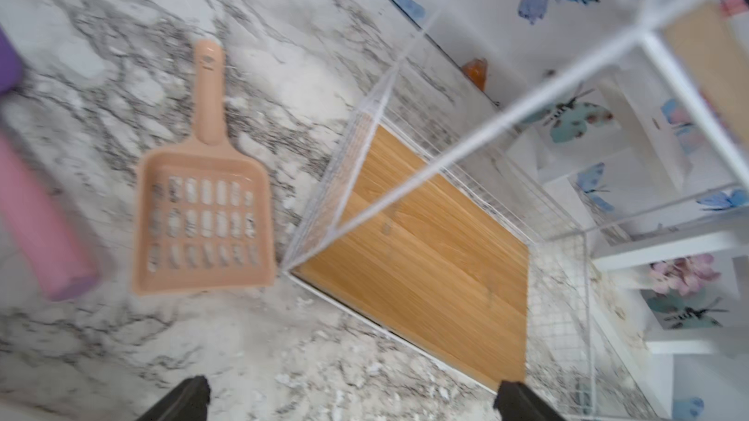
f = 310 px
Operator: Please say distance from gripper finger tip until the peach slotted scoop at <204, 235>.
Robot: Approx. 18.0 centimetres
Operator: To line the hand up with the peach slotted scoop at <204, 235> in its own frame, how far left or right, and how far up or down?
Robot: 11.0 centimetres left, then 2.7 centimetres down
